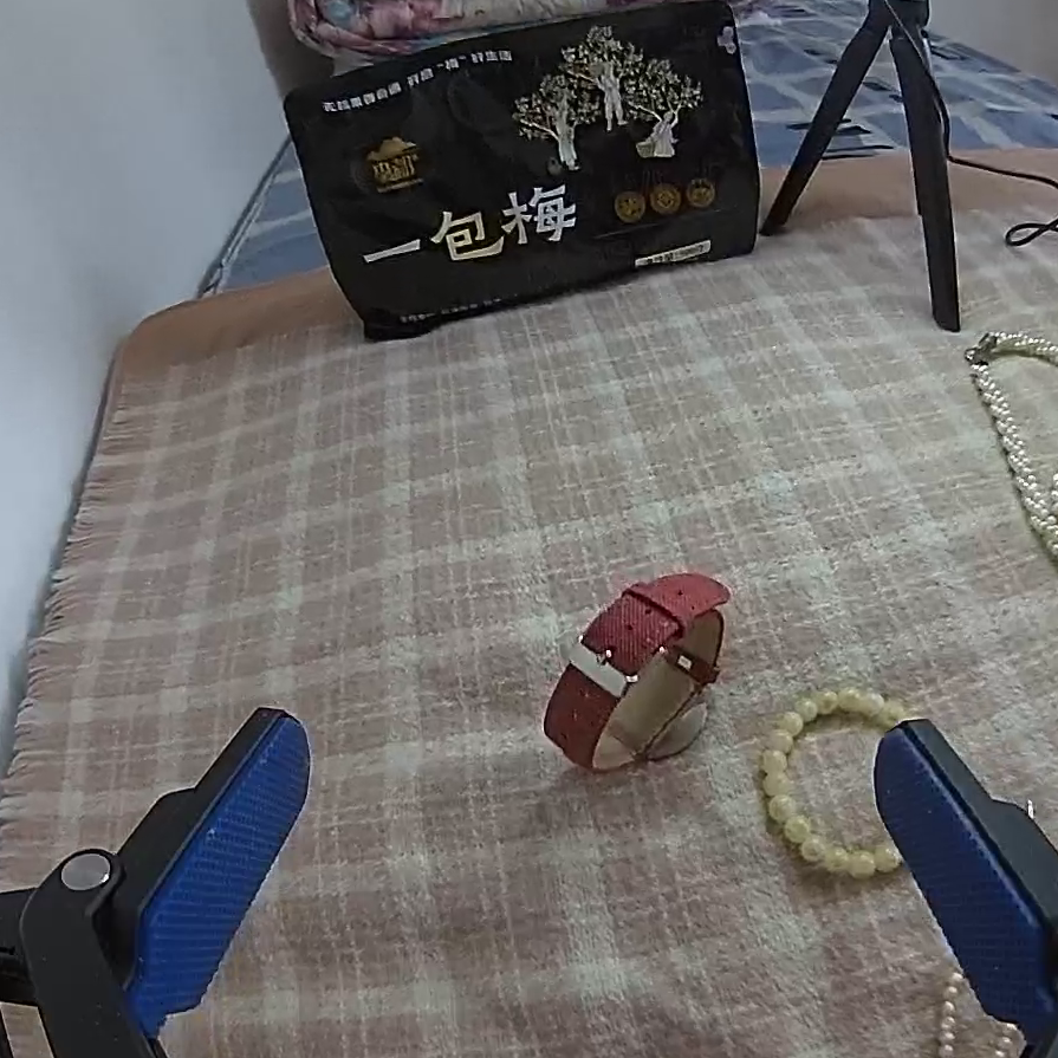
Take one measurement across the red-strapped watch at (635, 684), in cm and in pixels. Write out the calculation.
Physical size ≈ 5.7 cm
Endpoints: (607, 769), (672, 575)
Size in the image = sqrt((672 - 607)^2 + (769 - 575)^2) = 205 px
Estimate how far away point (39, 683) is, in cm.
24.5
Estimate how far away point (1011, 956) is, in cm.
6.1
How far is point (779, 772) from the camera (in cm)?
19.6
